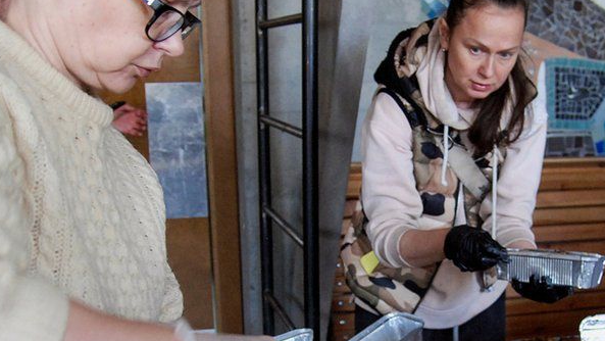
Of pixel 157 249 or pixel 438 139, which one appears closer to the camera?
pixel 157 249

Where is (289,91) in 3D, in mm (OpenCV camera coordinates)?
(-63, -371, 2682)

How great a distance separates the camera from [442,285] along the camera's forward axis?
1.83 metres

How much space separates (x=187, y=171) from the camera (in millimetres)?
2863

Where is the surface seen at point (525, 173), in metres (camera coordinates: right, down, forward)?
(0.70, 0.01, 1.80)

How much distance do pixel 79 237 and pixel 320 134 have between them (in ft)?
5.03

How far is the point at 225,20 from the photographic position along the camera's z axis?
8.84ft

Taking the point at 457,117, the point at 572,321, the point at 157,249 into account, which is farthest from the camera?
the point at 572,321

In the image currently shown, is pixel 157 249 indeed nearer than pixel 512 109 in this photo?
Yes

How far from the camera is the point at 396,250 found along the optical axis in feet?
5.46

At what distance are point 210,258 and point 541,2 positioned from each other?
2154 mm

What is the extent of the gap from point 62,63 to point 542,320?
10.4 feet

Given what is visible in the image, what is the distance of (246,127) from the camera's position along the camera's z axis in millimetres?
2691

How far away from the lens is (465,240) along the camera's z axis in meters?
1.46

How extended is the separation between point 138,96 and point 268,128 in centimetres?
68

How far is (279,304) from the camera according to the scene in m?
2.62

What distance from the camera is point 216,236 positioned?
2.88 metres

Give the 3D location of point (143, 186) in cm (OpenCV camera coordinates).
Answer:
(-27, 3, 95)

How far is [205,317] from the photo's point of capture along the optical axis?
9.93ft

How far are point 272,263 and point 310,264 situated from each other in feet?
2.35

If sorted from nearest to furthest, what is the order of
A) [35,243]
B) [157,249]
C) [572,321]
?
[35,243] < [157,249] < [572,321]

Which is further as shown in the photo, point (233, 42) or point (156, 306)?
point (233, 42)

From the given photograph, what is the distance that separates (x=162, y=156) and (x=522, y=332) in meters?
2.19
